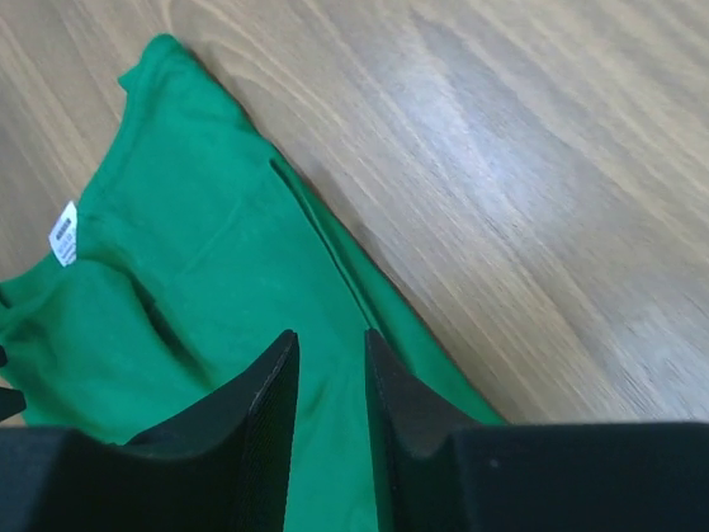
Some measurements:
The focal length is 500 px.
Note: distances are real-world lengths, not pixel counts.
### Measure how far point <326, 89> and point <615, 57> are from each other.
In the real scene, point <326, 89> and point <615, 57> are separated by 11.2 cm, point to point.

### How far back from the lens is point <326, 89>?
From the lens, point <326, 89> is about 21.9 cm away.

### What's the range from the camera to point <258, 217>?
The distance between the lens and point <258, 217> is 22.7 cm.

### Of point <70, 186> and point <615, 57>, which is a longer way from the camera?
Comparing point <615, 57> and point <70, 186>, the more distant object is point <70, 186>.

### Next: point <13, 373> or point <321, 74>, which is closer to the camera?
Of point <13, 373> and point <321, 74>, the camera is closer to point <321, 74>.

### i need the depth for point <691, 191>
The photo places point <691, 191> at a depth of 16.9 cm.

